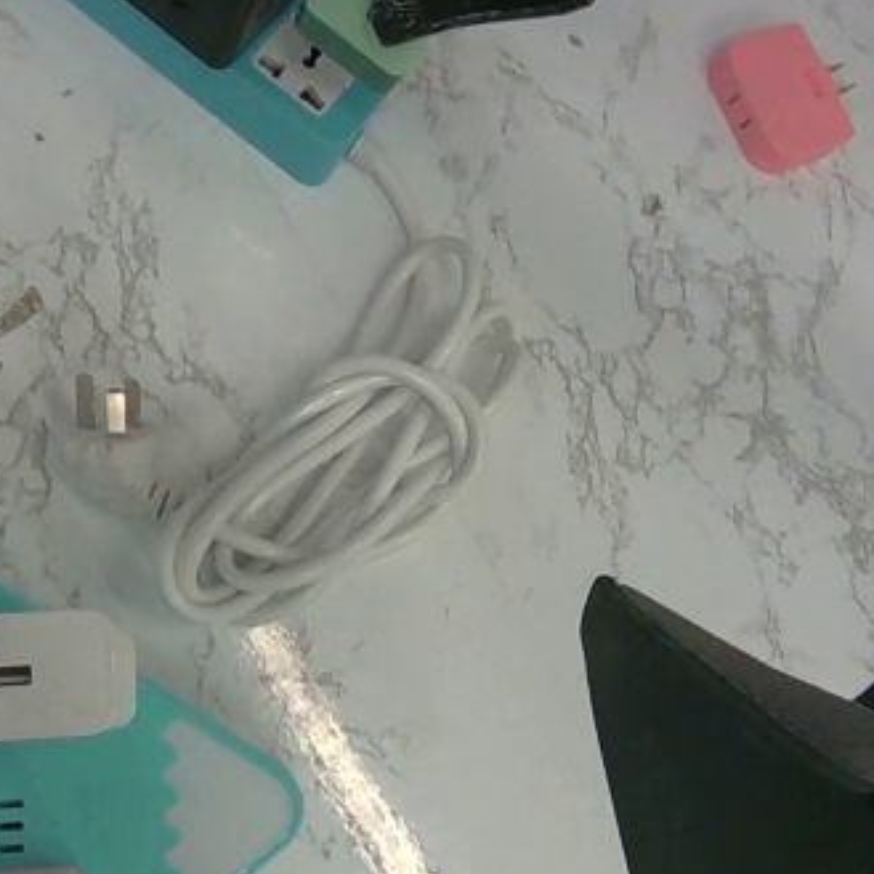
Input: After a horizontal mirror of the image, is the pink adapter at (777, 94) found to the left or right of the white charger at (62, 668)? Answer in JSON.
Output: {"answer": "left"}
Input: If a grasp were aimed at the exact centre of this view, on which side of the gripper would the white charger at (62, 668) be, right or left? Answer in JSON.
Output: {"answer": "left"}
Input: With respect to the pink adapter at (777, 94), does a leftward slide of the gripper in the camera image move it away from it or toward it? Answer in JSON.
Output: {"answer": "away from it"}
Input: Trimming the image from the top edge downward, which of the white charger at (62, 668) or the pink adapter at (777, 94) stays visible longer? Answer in JSON.
Output: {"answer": "the white charger"}
